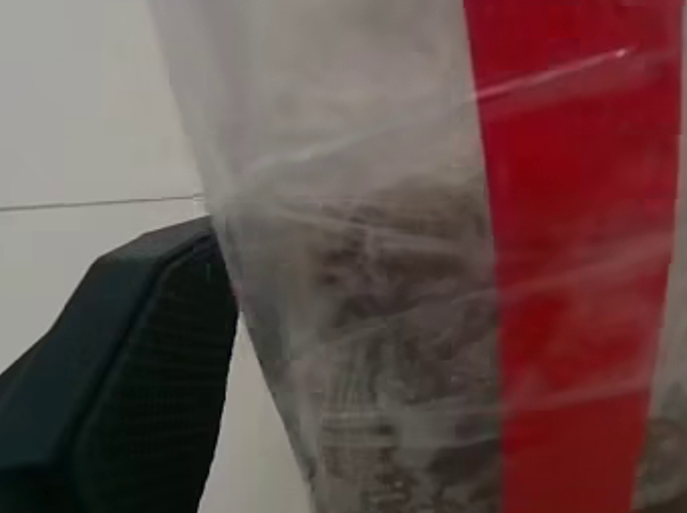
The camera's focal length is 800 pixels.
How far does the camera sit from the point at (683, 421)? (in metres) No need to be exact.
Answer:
approximately 0.07 metres
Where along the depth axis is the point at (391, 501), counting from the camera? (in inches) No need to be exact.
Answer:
approximately 3 inches
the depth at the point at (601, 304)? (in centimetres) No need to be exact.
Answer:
approximately 6 centimetres
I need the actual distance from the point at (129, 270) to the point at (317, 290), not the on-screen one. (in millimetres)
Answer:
approximately 21 millimetres
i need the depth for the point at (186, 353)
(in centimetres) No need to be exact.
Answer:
approximately 8 centimetres
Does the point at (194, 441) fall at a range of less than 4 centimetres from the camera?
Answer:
no
